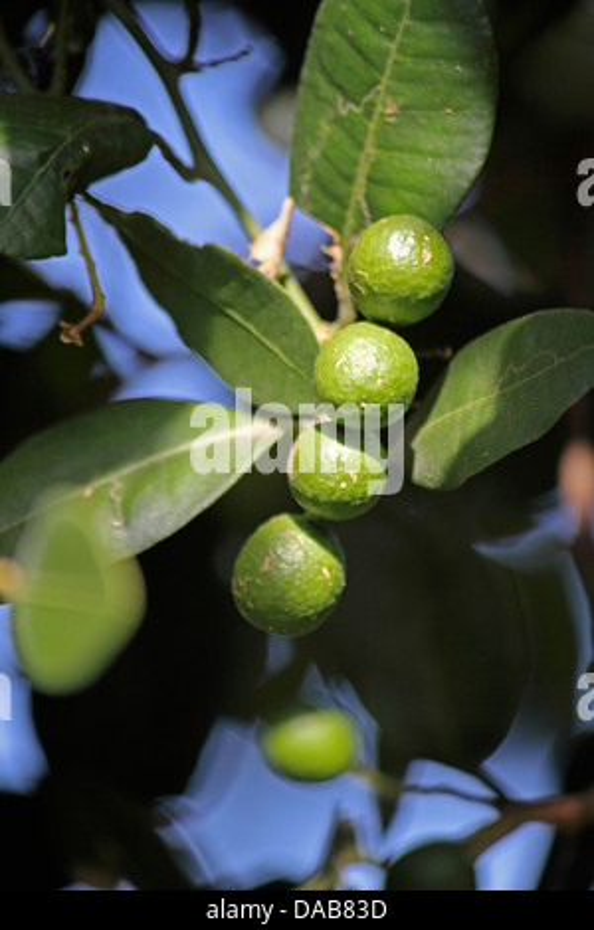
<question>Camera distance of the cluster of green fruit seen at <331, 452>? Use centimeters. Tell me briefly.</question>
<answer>Roughly 34.6 cm.</answer>
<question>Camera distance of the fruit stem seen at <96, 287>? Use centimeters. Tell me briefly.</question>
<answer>Roughly 37.0 cm.</answer>
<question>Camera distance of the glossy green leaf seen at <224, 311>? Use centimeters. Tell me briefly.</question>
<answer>Roughly 36.0 cm.</answer>
